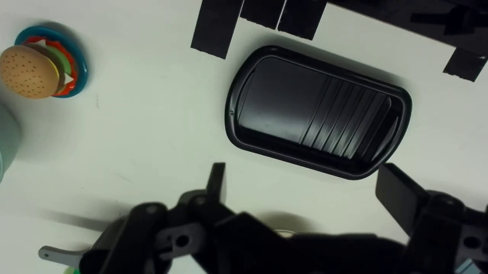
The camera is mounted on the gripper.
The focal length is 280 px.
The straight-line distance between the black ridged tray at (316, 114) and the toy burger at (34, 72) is 38 cm.
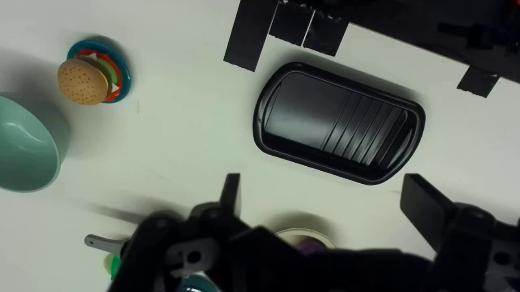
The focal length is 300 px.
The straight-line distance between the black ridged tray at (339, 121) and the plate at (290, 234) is 24 cm.
